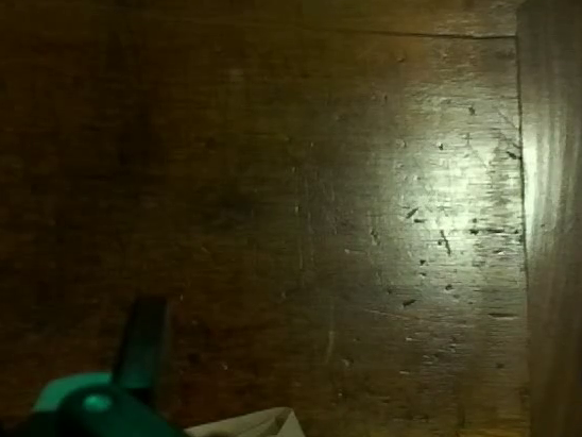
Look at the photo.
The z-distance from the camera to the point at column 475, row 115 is 0.42m.
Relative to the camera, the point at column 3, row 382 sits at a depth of 0.37m.
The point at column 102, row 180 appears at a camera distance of 0.39m.
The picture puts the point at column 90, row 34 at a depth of 0.39m.
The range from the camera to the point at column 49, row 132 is 0.39m.
